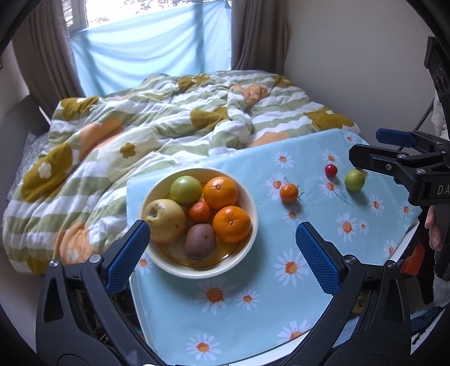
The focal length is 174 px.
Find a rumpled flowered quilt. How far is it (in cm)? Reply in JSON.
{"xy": [168, 126], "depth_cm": 69.6}
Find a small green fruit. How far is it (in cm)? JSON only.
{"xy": [354, 180], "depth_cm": 30.6}
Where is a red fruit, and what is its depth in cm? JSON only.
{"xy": [331, 171], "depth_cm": 34.7}
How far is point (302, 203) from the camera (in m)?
0.321
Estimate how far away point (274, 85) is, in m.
1.014
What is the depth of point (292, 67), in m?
1.151
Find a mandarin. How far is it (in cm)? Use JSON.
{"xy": [289, 193], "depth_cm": 30.5}
